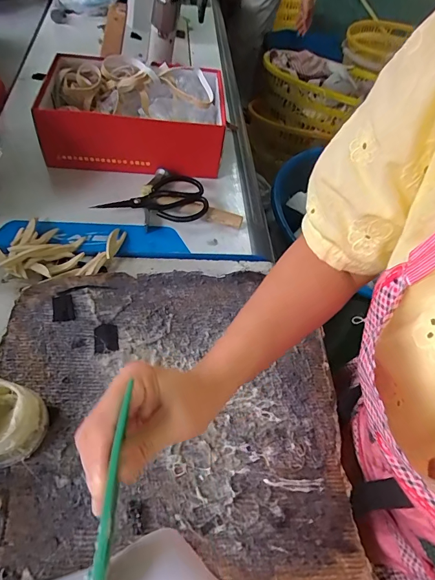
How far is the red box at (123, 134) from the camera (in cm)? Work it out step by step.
Endpoints: (31, 109), (226, 124)
Real span: about 36.9 cm
Span in pixels = sqrt((226 - 31)^2 + (124 - 109)^2) = 196 px
Focal length: about 370 px
Depth = focal length * real span / span in pixels = 370 * 36.9 / 196 = 69.7 cm
